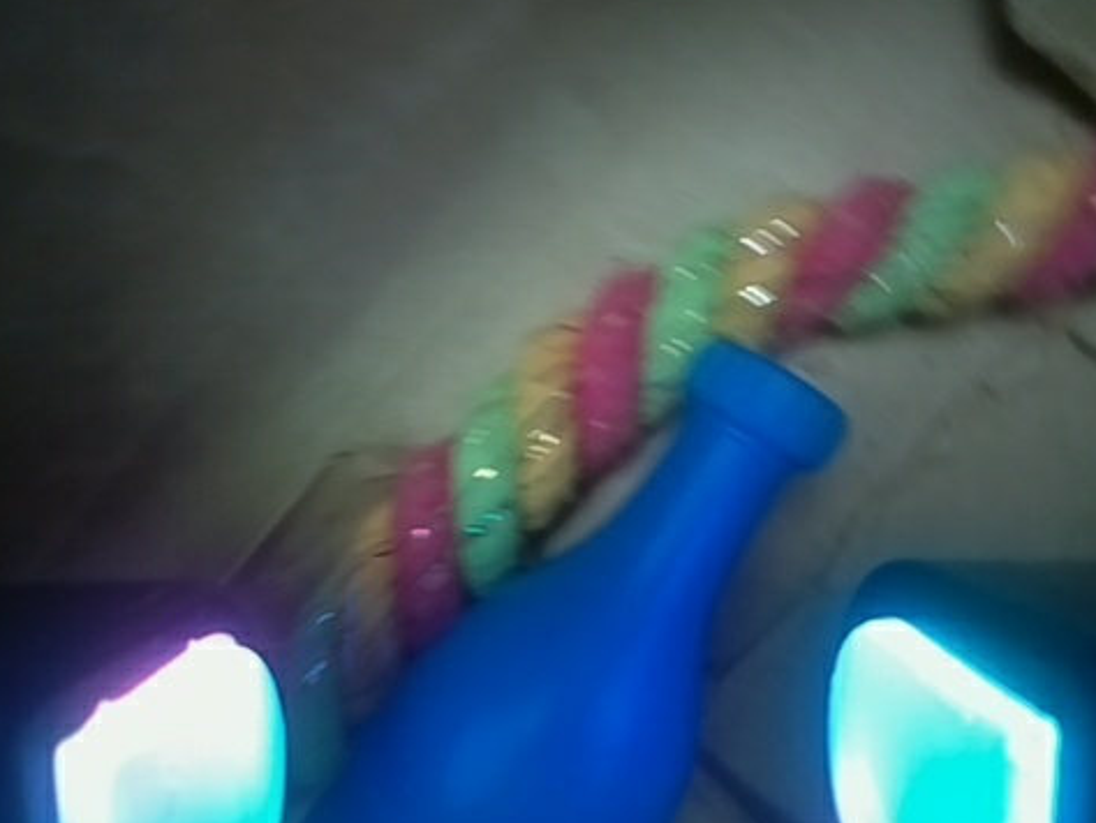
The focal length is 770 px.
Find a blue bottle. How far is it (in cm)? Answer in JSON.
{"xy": [521, 770], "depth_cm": 7.6}
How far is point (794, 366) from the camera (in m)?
0.106
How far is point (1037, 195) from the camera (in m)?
0.084
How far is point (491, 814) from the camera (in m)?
0.076
